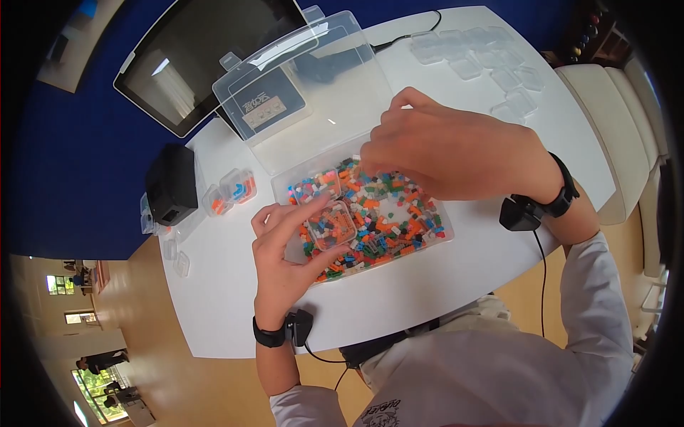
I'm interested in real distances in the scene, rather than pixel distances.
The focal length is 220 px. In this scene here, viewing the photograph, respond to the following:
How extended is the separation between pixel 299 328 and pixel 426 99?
13.45 inches

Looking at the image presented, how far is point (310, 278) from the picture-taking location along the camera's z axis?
0.862 ft

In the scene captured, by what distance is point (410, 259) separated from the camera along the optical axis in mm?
296

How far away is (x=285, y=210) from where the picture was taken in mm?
283

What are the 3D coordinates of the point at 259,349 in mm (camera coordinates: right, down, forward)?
(-141, 230, 301)

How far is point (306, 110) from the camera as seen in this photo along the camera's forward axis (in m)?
0.38

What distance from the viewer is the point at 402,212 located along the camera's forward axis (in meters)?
0.32

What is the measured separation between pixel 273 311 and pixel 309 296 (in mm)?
88

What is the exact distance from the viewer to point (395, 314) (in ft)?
0.99

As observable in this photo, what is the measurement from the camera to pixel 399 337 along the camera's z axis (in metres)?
0.39

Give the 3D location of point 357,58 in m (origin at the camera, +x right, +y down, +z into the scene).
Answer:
(0.029, -0.312, 0.351)

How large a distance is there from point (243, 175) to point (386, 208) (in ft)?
0.90

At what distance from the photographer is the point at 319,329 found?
1.095 ft

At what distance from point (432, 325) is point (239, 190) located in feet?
1.46

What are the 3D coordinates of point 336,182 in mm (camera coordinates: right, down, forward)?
(-9, -52, 341)

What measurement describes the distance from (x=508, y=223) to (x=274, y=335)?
33.1cm

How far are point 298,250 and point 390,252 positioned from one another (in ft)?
0.47

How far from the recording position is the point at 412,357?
1.010ft
